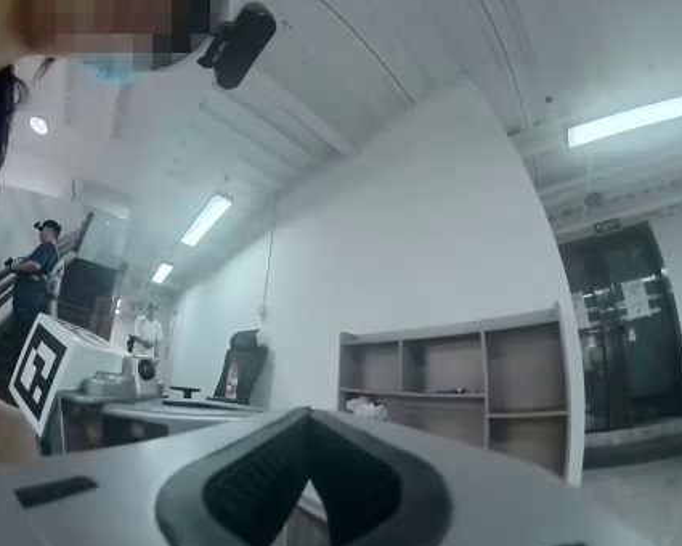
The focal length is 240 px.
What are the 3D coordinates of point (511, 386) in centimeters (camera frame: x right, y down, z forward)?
(61.0, 38.6, 71.5)

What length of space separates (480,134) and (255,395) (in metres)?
2.31

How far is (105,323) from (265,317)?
5.582ft

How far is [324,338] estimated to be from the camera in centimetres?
142.8

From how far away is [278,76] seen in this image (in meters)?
1.41

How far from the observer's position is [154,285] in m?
3.88

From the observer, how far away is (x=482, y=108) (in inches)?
47.37

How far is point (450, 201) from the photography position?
46.10 inches

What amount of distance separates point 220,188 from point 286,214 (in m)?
0.83

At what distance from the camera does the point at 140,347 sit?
2.87m

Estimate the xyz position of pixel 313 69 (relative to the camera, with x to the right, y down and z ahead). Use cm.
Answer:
(-16.2, -138.2, 139.7)

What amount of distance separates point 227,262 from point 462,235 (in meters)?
2.74

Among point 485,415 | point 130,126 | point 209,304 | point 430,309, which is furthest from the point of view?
point 209,304

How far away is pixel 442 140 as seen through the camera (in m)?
1.33

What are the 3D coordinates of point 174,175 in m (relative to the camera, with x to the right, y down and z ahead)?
(-1.697, -1.040, 2.118)

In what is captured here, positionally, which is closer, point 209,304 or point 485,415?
point 485,415

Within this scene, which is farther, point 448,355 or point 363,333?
point 363,333

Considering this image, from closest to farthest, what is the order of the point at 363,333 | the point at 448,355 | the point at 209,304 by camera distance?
the point at 448,355
the point at 363,333
the point at 209,304

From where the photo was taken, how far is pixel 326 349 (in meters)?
1.39

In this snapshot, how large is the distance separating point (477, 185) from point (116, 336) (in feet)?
16.96

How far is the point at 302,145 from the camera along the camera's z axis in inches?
79.00

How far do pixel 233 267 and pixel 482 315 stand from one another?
261.5cm

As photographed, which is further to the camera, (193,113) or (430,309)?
(193,113)
